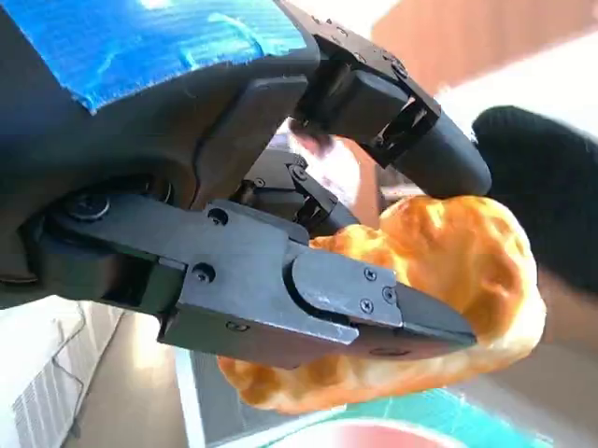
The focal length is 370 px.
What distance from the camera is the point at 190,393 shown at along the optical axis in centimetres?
105.3

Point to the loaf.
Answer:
(448, 271)

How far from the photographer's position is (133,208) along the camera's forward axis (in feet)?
0.21

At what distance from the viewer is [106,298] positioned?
0.07 meters

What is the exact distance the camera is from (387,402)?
49.0 cm

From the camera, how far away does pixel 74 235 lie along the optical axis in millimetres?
58

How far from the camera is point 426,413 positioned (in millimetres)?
461

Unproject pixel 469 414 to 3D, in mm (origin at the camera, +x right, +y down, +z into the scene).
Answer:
(216, 237, 456)

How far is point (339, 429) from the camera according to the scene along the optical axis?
12.78 inches

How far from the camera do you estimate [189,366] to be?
1.06 m
